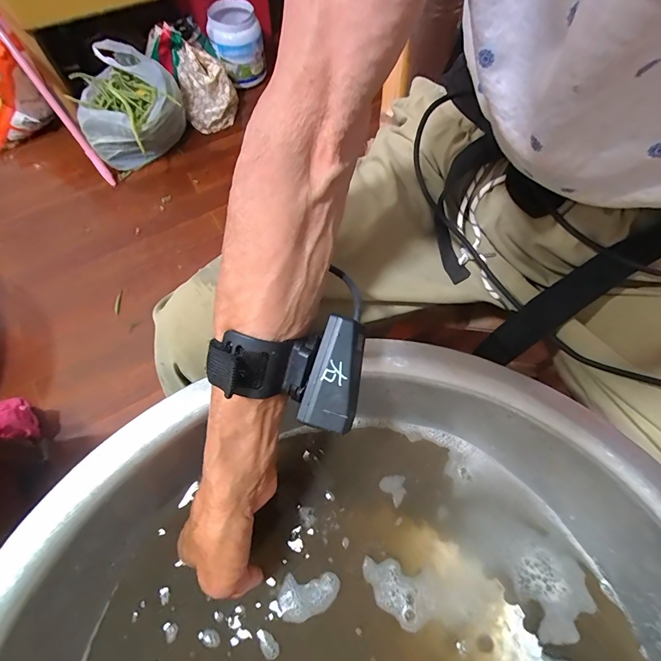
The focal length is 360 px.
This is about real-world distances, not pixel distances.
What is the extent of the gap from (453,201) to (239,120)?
2.896ft

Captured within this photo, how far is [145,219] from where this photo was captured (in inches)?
33.39

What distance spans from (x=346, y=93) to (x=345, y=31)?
0.023 m

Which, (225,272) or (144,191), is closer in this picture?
(225,272)

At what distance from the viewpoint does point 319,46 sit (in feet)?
0.526

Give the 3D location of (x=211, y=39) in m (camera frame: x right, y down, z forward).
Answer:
(-0.304, -0.743, 0.918)

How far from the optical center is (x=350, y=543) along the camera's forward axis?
28.2 centimetres

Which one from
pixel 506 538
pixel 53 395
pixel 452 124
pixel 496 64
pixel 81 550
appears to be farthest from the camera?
pixel 53 395

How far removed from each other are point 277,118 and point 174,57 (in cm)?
100.2

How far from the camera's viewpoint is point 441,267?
0.353 metres

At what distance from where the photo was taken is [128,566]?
264mm

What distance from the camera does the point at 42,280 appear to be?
750 mm

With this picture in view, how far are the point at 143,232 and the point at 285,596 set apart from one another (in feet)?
2.652

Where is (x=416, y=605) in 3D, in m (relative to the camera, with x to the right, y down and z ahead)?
(0.064, 0.203, 0.266)

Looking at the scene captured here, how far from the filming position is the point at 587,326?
1.103 feet

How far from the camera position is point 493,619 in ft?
0.876

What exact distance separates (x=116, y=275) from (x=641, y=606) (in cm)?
90.1

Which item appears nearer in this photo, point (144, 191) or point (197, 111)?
point (144, 191)

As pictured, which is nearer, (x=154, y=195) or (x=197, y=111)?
(x=154, y=195)

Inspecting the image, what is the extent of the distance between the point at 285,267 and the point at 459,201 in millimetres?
229

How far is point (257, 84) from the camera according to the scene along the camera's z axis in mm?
1034

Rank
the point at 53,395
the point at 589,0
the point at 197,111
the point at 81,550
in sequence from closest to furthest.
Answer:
the point at 589,0
the point at 81,550
the point at 53,395
the point at 197,111

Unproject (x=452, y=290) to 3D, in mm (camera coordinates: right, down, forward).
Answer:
(117, -38, 345)
